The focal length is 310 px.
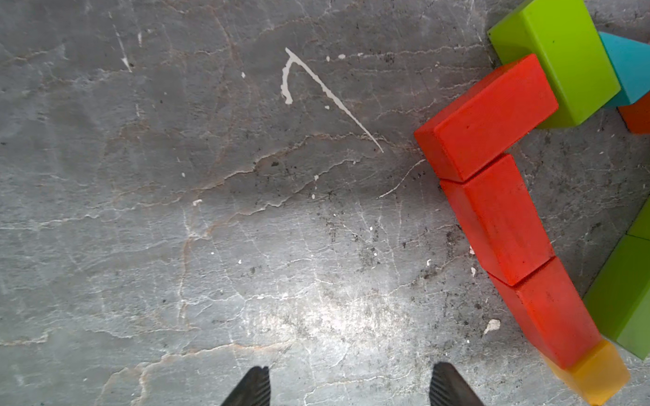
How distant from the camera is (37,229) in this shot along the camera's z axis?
166 millimetres

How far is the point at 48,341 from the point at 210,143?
0.129 meters

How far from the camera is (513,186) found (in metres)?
0.149

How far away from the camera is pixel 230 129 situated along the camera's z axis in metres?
0.166

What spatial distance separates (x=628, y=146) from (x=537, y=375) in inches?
5.93

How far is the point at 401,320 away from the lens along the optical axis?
18.6cm

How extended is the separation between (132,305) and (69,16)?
0.132 meters

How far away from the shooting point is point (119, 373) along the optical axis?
178 mm

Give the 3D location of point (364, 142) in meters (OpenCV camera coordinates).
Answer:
(0.022, -0.031, 0.171)

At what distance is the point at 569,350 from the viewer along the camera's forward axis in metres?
0.164

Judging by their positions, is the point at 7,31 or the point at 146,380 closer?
the point at 7,31

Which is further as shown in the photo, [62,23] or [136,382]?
[136,382]

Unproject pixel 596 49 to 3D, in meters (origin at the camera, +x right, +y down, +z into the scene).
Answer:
(0.131, -0.069, 0.142)

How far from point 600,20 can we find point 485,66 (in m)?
0.074

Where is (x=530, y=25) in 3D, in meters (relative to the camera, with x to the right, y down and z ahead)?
(0.095, -0.076, 0.139)

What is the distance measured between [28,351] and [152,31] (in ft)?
0.543

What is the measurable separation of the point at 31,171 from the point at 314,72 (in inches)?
5.67

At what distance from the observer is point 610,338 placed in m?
0.169

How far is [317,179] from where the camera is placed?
0.172m

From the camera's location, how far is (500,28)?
155 mm
